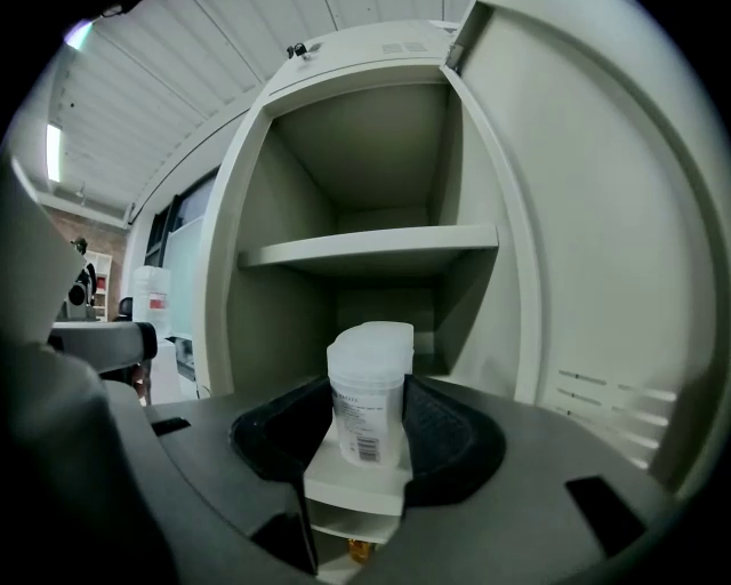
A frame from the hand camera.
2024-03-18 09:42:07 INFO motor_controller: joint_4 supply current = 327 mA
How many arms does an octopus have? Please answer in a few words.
It has eight arms.
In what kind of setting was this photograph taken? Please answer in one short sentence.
It was taken indoors, in a room with a white panelled ceiling.
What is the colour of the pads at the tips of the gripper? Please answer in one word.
Black
distance camera the open locker at (x=366, y=246)
Roughly 16.0 centimetres.
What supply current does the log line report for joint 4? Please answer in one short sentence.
The reported supply current for joint 4 is 327 mA.
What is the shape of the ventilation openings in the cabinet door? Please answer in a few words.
Narrow, elongated slots
